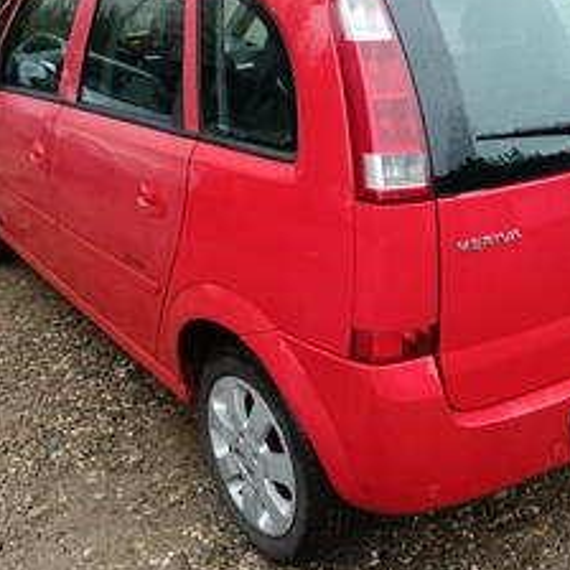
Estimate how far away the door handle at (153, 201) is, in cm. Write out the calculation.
Opposite edges: (137, 191), (167, 207)
Real size ≈ 9.4 cm
Apparent size = √((167 − 137)² + (207 − 191)²) = 34 px
Focal length ≈ 790 px
Distance = focal length × real size ÷ apparent size = 790 × 9.4 ÷ 34 = 218.4 cm
